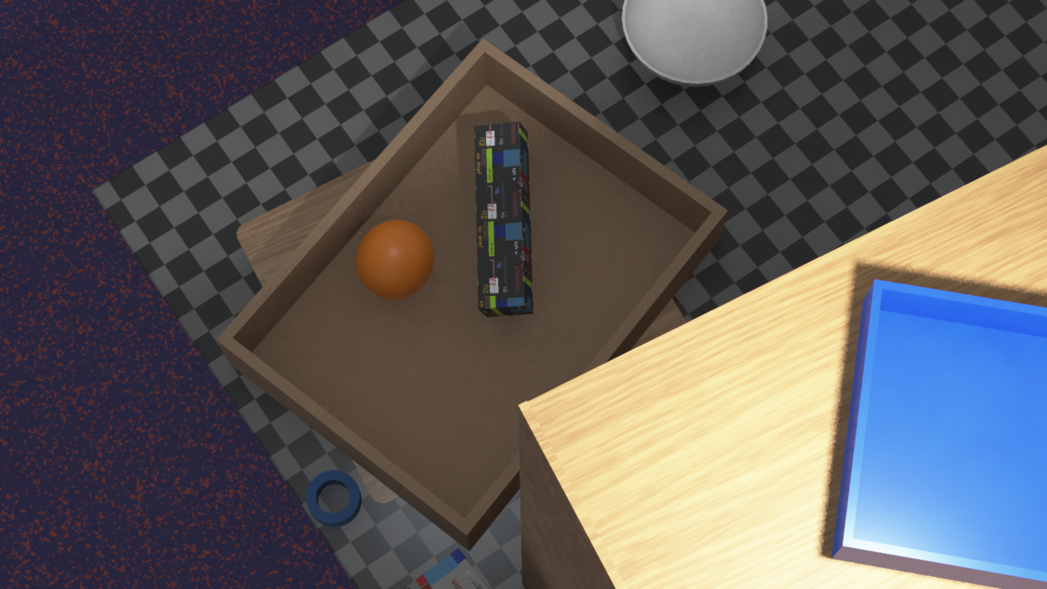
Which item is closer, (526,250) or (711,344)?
(711,344)

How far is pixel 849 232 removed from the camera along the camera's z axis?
1742 mm

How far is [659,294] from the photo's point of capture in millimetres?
1641

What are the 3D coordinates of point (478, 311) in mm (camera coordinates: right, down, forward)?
(-44, 17, 1712)

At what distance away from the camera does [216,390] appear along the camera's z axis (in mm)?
2464

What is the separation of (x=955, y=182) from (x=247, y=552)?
3.703 feet

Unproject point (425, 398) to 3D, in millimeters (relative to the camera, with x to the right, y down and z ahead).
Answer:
(-95, 101, 1682)

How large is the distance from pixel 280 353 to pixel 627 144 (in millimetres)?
394

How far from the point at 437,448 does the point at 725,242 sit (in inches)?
13.93

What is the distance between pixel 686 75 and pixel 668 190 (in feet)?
0.515

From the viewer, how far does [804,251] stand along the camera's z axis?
1.735 metres

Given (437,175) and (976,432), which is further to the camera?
(437,175)

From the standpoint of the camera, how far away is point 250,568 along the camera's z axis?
7.808 ft

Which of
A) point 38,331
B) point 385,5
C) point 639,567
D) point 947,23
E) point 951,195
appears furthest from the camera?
point 385,5

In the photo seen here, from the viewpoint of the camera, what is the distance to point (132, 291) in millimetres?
2514

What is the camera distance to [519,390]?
5.527ft

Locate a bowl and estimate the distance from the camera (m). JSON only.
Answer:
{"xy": [695, 37], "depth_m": 1.810}

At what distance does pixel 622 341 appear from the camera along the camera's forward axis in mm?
1625
